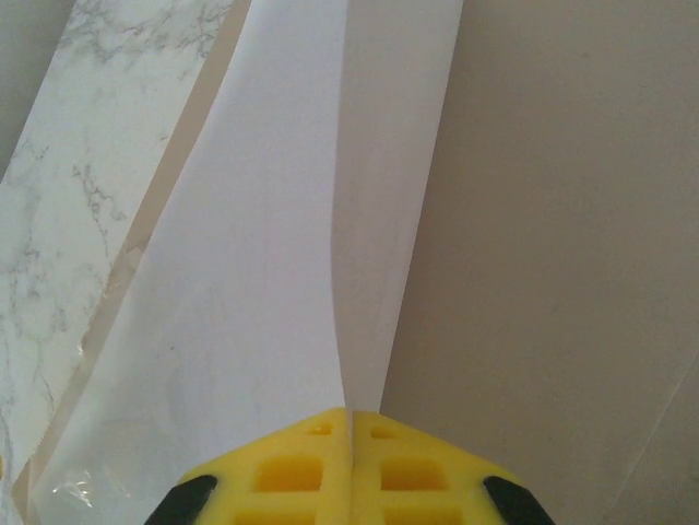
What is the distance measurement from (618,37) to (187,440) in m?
0.20

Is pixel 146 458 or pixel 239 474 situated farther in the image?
pixel 146 458

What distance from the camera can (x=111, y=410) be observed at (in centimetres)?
21.1

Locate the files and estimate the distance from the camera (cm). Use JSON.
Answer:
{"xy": [262, 219], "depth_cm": 17.5}

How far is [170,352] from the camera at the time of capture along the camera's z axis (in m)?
0.19

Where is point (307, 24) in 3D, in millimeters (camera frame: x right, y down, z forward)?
(-18, -104, 185)

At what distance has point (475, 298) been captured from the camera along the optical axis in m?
0.12

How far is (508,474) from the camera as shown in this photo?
0.213 feet

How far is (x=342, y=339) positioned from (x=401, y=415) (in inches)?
1.21

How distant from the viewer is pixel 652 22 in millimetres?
107

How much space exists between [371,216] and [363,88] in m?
0.05

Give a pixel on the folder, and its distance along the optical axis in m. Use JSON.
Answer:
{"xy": [568, 219], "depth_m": 0.109}

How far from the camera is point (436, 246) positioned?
5.03 inches

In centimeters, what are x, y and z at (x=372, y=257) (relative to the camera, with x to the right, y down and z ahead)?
(0.8, -0.3, 13.8)

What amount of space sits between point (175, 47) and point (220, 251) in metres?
0.15

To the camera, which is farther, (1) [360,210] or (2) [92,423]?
(2) [92,423]

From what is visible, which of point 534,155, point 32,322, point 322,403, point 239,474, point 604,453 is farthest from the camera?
point 32,322

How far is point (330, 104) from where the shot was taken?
0.546ft

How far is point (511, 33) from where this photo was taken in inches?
5.05
